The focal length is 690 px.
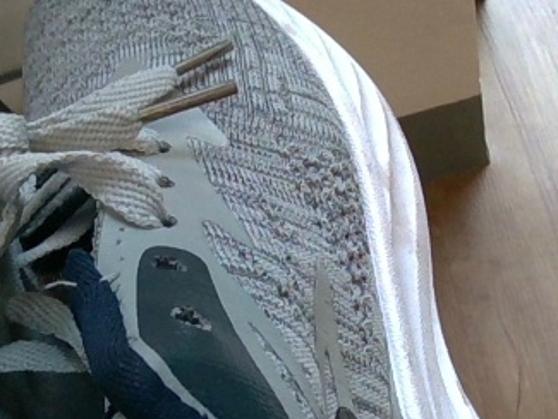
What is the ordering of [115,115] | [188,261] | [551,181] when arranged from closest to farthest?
[188,261]
[115,115]
[551,181]

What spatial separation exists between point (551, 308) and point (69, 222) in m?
0.64

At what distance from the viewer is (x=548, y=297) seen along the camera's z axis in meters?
0.68

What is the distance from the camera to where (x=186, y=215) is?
4.70 inches

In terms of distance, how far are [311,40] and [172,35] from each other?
0.03 m

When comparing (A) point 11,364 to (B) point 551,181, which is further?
(B) point 551,181

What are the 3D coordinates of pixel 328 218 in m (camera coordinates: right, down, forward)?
(0.010, 0.002, 0.139)

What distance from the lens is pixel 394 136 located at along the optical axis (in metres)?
0.18

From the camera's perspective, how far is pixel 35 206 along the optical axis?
0.401ft

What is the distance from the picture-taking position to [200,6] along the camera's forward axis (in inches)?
6.79

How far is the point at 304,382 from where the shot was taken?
10.0 centimetres

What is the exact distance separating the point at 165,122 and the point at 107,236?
4.0cm

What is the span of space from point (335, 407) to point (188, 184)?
49 mm

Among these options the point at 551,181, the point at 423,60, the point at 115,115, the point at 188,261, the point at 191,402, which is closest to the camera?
the point at 191,402

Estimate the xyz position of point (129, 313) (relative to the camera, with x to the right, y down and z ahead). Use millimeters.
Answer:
(-19, 13, 86)

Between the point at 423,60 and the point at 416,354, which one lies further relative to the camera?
the point at 423,60

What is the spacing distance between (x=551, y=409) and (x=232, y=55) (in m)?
0.57

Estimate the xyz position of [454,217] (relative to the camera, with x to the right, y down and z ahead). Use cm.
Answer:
(19.2, 1.0, 76.1)

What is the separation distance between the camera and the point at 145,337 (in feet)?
0.27

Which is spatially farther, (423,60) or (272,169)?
(423,60)

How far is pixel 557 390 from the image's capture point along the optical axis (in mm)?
627

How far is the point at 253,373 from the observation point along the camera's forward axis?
0.281ft

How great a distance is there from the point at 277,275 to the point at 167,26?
8.0 cm
